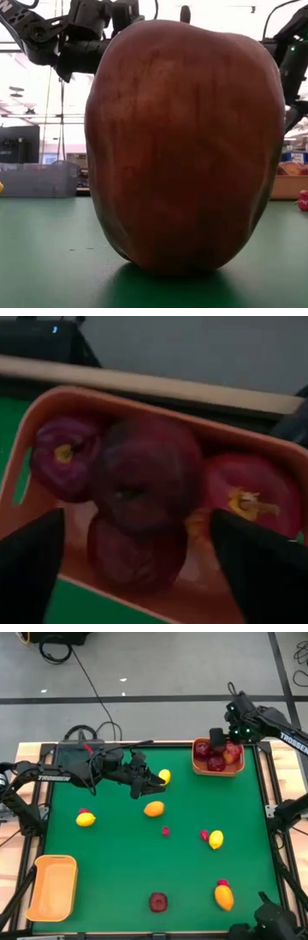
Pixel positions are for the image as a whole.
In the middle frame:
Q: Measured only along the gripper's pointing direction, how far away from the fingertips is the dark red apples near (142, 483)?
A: ~4.9 centimetres
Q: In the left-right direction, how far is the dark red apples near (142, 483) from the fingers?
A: right 0.5 centimetres
